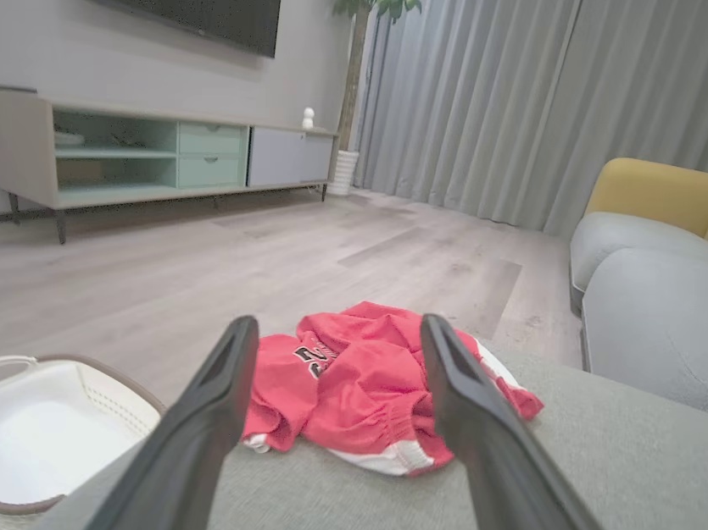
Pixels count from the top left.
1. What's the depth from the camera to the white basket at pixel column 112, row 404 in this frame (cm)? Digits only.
63.0
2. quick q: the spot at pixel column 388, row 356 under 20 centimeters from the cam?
no
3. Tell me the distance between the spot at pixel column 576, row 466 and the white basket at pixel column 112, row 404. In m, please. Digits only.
0.648
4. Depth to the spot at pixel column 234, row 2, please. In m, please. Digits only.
2.192
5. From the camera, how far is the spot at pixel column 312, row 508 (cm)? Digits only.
23.2
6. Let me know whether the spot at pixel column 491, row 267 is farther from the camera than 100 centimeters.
yes
